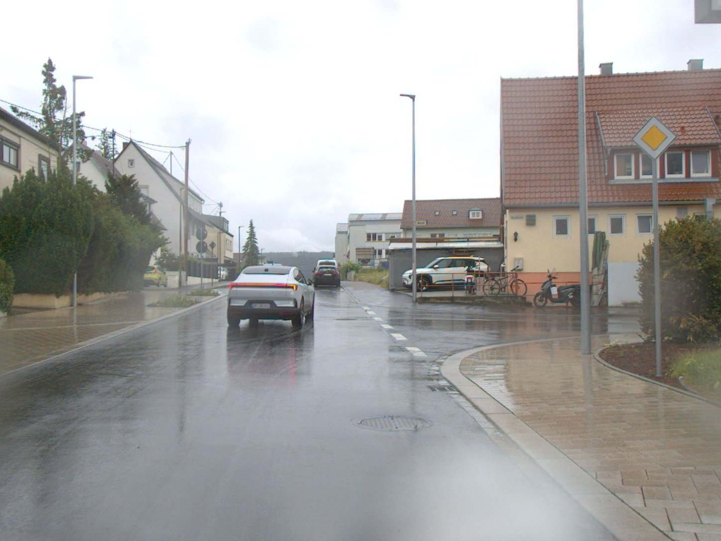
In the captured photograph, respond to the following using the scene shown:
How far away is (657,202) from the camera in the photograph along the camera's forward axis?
3165cm

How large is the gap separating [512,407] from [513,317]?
76.7 ft

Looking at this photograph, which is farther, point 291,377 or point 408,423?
point 291,377

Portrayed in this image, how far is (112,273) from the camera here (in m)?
33.8

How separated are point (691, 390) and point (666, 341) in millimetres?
5854

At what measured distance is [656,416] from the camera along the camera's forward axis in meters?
7.90

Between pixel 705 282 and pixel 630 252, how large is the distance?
18.0 metres

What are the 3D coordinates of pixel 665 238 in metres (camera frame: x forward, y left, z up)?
(15.04, -5.66, 0.57)

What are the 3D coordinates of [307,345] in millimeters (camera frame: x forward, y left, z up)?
(20390, 1347, -1808)

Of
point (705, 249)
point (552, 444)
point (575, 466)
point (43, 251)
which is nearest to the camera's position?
point (575, 466)

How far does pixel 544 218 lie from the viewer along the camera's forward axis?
3266 centimetres

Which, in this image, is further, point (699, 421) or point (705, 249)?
point (705, 249)

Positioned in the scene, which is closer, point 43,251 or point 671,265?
point 671,265

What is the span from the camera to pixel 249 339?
67.0ft

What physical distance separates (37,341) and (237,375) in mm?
10198

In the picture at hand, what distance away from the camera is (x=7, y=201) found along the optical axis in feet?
87.6

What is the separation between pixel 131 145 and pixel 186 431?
7268 cm

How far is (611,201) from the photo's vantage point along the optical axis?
31958 mm

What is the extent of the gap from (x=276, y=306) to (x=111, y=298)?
1686 cm

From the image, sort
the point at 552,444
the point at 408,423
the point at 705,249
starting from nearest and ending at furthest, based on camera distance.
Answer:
the point at 552,444 < the point at 408,423 < the point at 705,249

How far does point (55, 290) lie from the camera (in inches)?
1067

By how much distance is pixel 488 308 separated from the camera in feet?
104

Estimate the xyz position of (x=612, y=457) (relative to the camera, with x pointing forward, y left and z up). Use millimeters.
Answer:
(6474, -2010, -1424)
